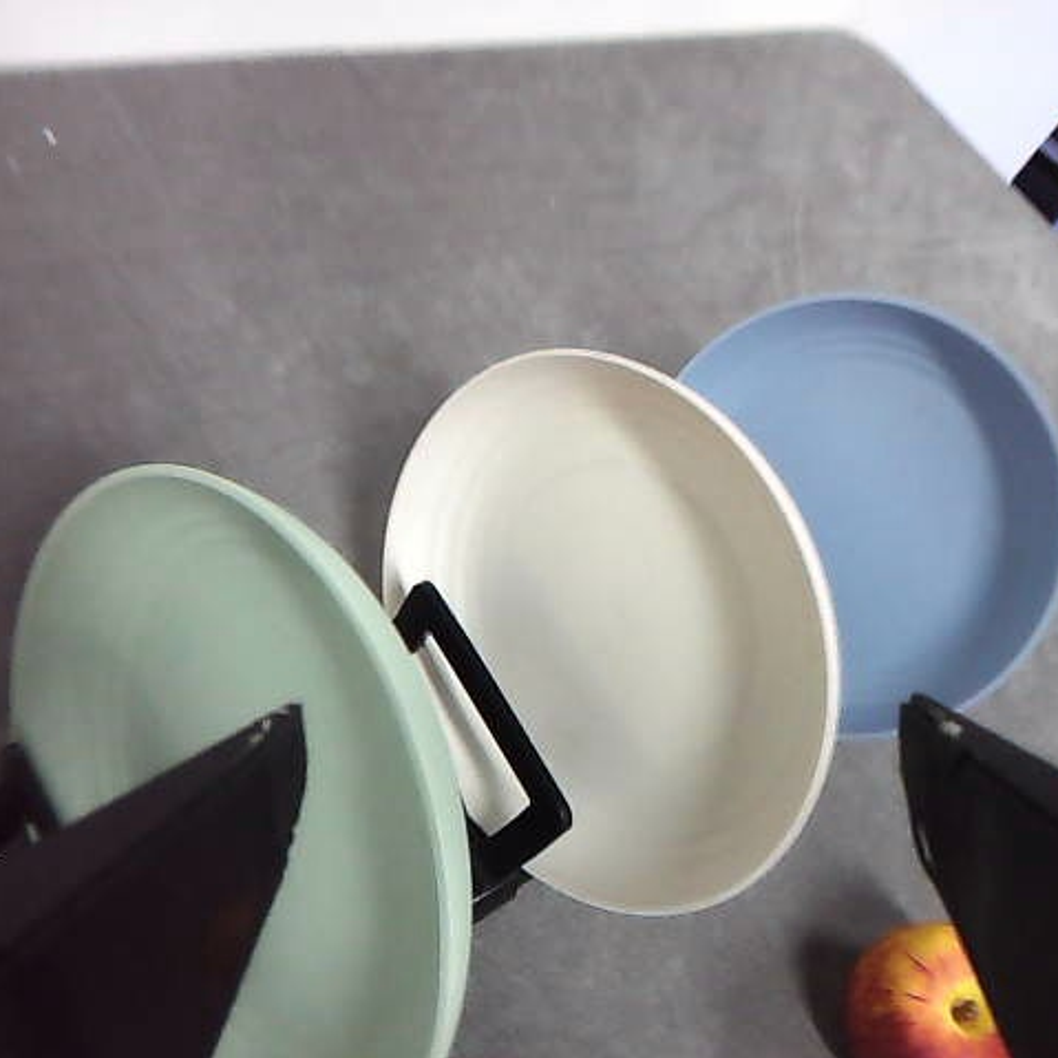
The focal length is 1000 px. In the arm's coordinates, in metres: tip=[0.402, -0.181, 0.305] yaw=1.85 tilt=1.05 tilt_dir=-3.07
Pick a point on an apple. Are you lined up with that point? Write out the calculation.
Apple: at (915, 1006)
Spot straight below the gripper: (394, 999)
Offset right in the image ≈ 0.212 m
Offset up in the image ≈ 0.033 m
Image right, in the arm's axes = (cos(yaw), sin(yaw)) = (cos(1.85), sin(1.85)) = (-0.276, 0.961)
Image up, in the arm's axes = (-sin(yaw), cos(yaw)) = (-0.961, -0.276)
Move = offset right · image right + offset up · image up = 0.212 · (-0.276, 0.961) + 0.033 · (-0.961, -0.276) = (-0.090, 0.195) m
New position = tip + move = (0.402, -0.181) + (-0.090, 0.195) = (0.312, 0.014) m
Distance to move = √((-0.090)² + 0.195²) = 0.215 m
Lined up (within 0.02 m)? 0.215 ≥ 0.02, so no
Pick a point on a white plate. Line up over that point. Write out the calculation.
White plate: at (621, 553)
Spot straight below the gripper: (394, 999)
Offset right in the image ≈ 0.064 m
Offset up in the image ≈ 0.157 m
Image right, in the arm's axes = (cos(yaw), sin(yaw)) = (cos(1.85), sin(1.85)) = (-0.276, 0.961)
Image up, in the arm's axes = (-sin(yaw), cos(yaw)) = (-0.961, -0.276)
Move = offset right · image right + offset up · image up = 0.064 · (-0.276, 0.961) + 0.157 · (-0.961, -0.276) = (-0.169, 0.018) m
New position = tip + move = (0.402, -0.181) + (-0.169, 0.018) = (0.233, -0.163) m
Distance to move = √((-0.169)² + 0.018²) = 0.170 m
Lined up already (within 0.02 m)? 0.170 ≥ 0.02, so no
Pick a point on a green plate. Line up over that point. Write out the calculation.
Green plate: at (184, 608)
Spot straight below the gripper: (394, 999)
Offset right in the image ≈ -0.074 m
Offset up in the image ≈ 0.105 m
Image right, in the arm's axes = (cos(yaw), sin(yaw)) = (cos(1.85), sin(1.85)) = (-0.276, 0.961)
Image up, in the arm's axes = (-sin(yaw), cos(yaw)) = (-0.961, -0.276)
Move = offset right · image right + offset up · image up = -0.074 · (-0.276, 0.961) + 0.105 · (-0.961, -0.276) = (-0.080, -0.100) m
New position = tip + move = (0.402, -0.181) + (-0.080, -0.100) = (0.322, -0.281) m
Distance to move = √((-0.080)² + (-0.100)²) = 0.128 m
Lined up already (within 0.02 m)? 0.128 ≥ 0.02, so no
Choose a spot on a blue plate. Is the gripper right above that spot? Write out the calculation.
Blue plate: at (915, 451)
Spot straight below the gripper: (394, 999)
Offset right in the image ≈ 0.202 m
Offset up in the image ≈ 0.245 m
Image right, in the arm's axes = (cos(yaw), sin(yaw)) = (cos(1.85), sin(1.85)) = (-0.276, 0.961)
Image up, in the arm's axes = (-sin(yaw), cos(yaw)) = (-0.961, -0.276)
Move = offset right · image right + offset up · image up = 0.202 · (-0.276, 0.961) + 0.245 · (-0.961, -0.276) = (-0.291, 0.127) m
New position = tip + move = (0.402, -0.181) + (-0.291, 0.127) = (0.111, -0.054) m
Distance to move = √((-0.291)² + 0.127²) = 0.318 m
Lined up (within 0.02 m)? 0.318 ≥ 0.02, so no
